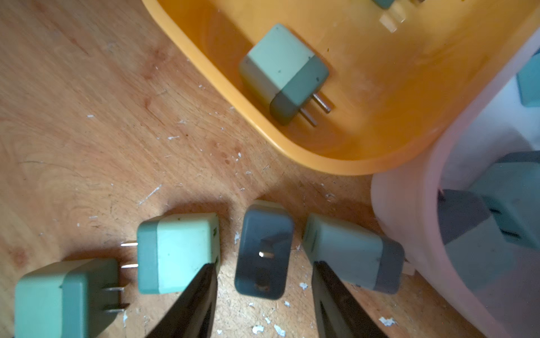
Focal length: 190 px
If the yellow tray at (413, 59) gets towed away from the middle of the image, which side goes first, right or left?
Right
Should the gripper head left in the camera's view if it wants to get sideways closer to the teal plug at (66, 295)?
Yes
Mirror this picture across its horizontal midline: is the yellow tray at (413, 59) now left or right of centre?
Right
